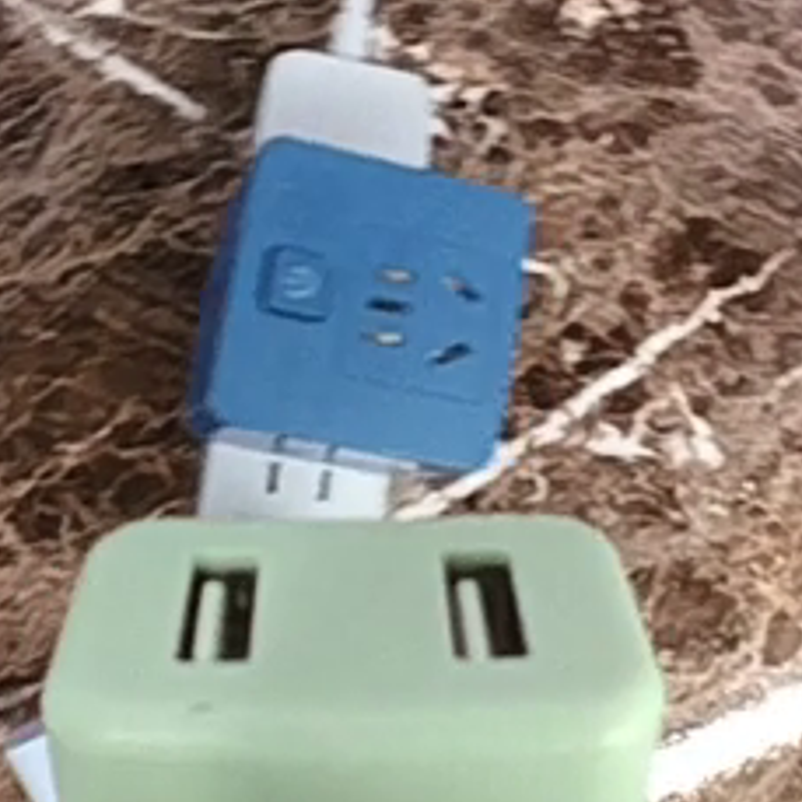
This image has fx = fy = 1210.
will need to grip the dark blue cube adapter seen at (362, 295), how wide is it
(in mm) 63 millimeters
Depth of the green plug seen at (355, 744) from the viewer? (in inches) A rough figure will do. 3 inches
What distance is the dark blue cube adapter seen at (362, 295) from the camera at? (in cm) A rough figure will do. 24 centimeters
